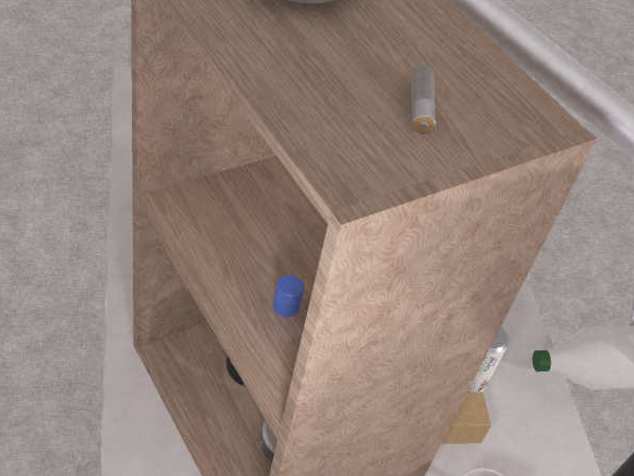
(1) Does the gap between the lens and the spot at <383, 39> exceed 100cm? Write 1 for yes and 0 for no.
Solution: 0
(2) Does the gap between the lens and the battery seen at <423, 99> exceed 30cm? Write 1 for yes and 0 for no.
Solution: 1
(3) Does the gap between the lens and the bottle seen at <627, 357> exceed 55cm? Write 1 for yes and 0 for no.
Solution: 1
(4) Does the gap between the lens and the spot at <501, 400> exceed 300cm? Write 1 for yes and 0 for no.
Solution: 0
(5) Does the gap between the lens and the cylinder seen at <288, 296> exceed 40cm? Write 1 for yes and 0 for no.
Solution: 1
(6) Does the gap between the lens and the spot at <202, 63> exceed 200cm? Write 1 for yes and 0 for no.
Solution: 0
(7) How far off is the bottle seen at <627, 357> from the cylinder seen at <288, 296>? Reply in plain English.
Solution: It comes to 56.8cm.
(8) Where along the depth axis is the spot at <148, 438>, counting from the camera? Reply in plain English.
Solution: Depth: 115.0cm.
